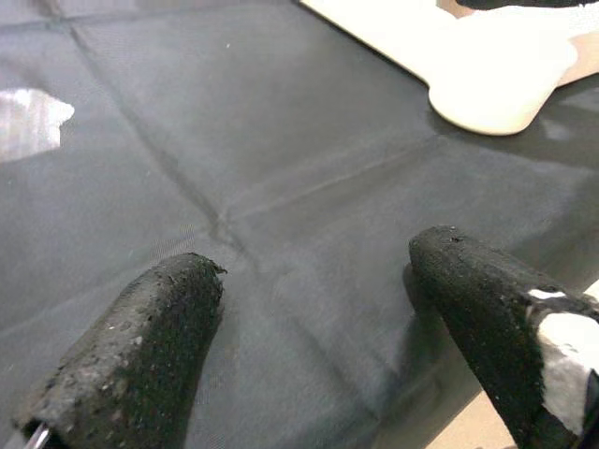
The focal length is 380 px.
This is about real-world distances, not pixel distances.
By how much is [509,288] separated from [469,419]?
5.0 centimetres

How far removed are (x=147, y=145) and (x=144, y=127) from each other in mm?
15

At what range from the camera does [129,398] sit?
6.0 centimetres

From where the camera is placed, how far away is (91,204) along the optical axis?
0.444 feet

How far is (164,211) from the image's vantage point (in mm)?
136

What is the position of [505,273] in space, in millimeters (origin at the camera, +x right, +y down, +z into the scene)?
(37, 9, 68)

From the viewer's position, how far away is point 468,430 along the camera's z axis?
9.6 centimetres

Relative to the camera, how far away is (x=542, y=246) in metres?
0.14

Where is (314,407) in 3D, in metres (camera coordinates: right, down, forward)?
(0.003, 0.044, 0.090)

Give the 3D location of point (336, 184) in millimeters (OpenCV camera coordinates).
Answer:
(14, -16, 154)

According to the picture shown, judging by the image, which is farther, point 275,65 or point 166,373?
point 275,65

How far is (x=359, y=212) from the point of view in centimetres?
14.2

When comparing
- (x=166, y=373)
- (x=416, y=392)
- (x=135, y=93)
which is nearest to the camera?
(x=166, y=373)

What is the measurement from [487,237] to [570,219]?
0.04 meters

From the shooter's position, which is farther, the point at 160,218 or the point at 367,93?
the point at 367,93

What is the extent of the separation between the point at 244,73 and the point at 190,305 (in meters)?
0.17

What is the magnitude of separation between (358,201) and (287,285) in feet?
0.16

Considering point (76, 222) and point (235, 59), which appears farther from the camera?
point (235, 59)

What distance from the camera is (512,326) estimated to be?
64 mm

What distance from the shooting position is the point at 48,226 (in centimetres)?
12.6

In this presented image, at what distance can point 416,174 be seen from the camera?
162 millimetres

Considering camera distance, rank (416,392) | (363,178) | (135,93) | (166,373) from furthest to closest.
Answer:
(135,93) > (363,178) > (416,392) > (166,373)

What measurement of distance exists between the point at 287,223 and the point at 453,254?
6.6 cm
